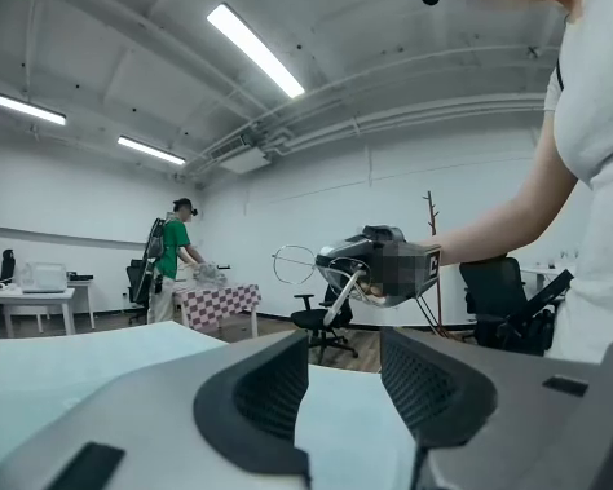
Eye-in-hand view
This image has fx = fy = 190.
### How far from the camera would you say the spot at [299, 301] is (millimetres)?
3218 mm.

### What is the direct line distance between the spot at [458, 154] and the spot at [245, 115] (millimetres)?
3329 mm.

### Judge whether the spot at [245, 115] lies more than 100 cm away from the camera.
Yes.

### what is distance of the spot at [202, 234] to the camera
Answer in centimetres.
481 cm.

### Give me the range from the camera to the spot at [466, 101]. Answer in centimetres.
154 cm.

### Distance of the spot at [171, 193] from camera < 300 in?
Yes.

